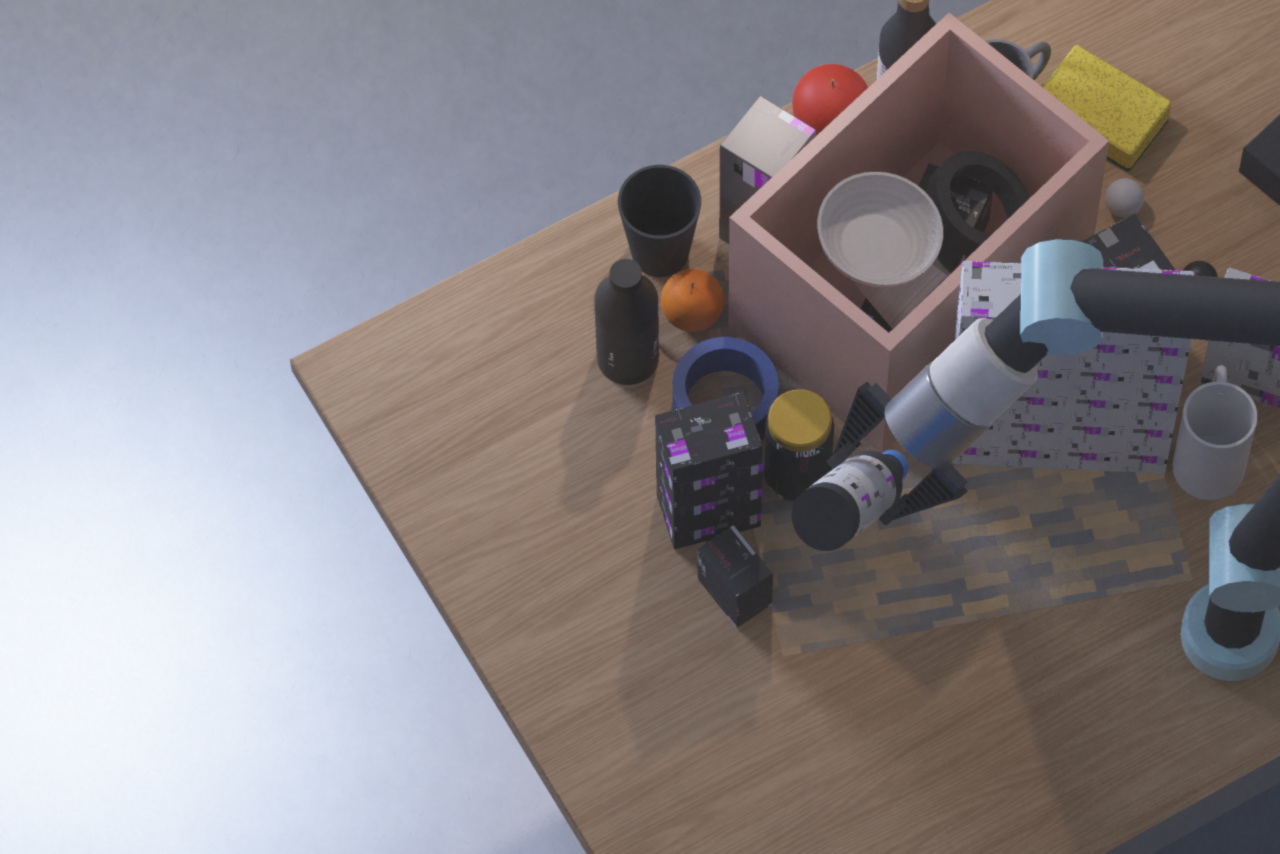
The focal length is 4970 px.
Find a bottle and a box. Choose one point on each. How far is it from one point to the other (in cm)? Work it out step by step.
Bottle: pixel (849, 498), depth ~ 429.3 cm
Box: pixel (735, 576), depth ~ 457.7 cm
Gap in the image plane ~ 12.0 cm
Depth gap = 457.7 - 429.3 = 28.4 cm
Straight-line distance = sqrt(gap in the image plane**2 + depth gap**2) = sqrt(12.0**2 + 28.4**2) = 30.8 cm
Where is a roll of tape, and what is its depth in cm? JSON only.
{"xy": [983, 173], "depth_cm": 473.6}
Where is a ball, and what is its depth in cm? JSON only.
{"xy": [1124, 197], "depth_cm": 478.5}
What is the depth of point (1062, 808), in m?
4.55
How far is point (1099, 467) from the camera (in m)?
4.69
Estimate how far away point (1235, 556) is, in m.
4.43
